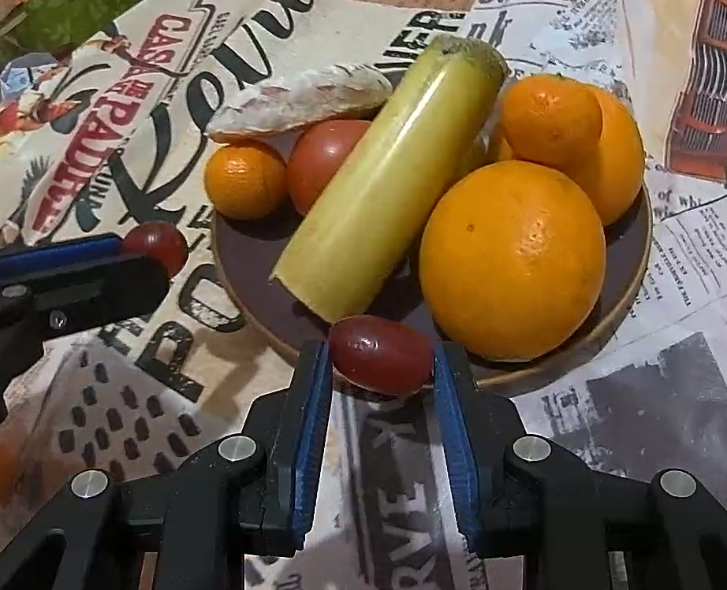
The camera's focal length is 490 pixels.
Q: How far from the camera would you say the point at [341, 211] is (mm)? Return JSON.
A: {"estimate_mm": 156}
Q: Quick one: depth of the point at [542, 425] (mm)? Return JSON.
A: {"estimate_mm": 152}
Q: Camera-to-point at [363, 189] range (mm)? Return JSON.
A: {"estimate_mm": 155}
